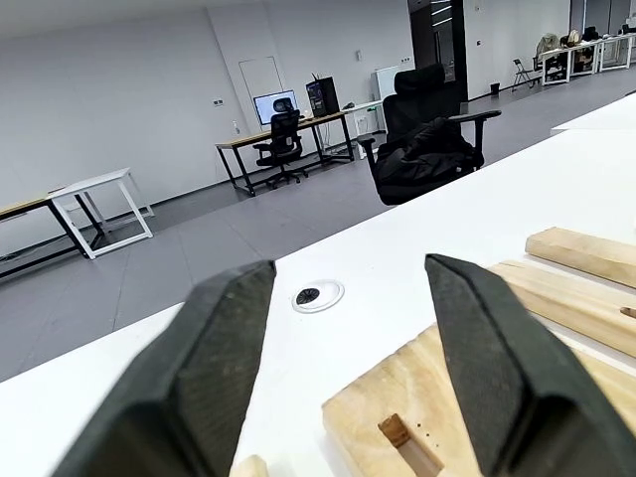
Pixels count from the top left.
Input: Which sits in front relative to the camera, the surface at x=503, y=303 or the surface at x=555, y=201?
Output: The surface at x=503, y=303.
Input: Tell me the distance from the viewpoint to the surface at x=421, y=343.
Output: 21.4 cm.
Input: Please tell me whether the surface at x=236, y=431 or the surface at x=333, y=271 is farther from the camera.
Output: The surface at x=333, y=271.
Input: Between the surface at x=462, y=386 and the surface at x=431, y=208, what's closest to the camera?
Output: The surface at x=462, y=386.
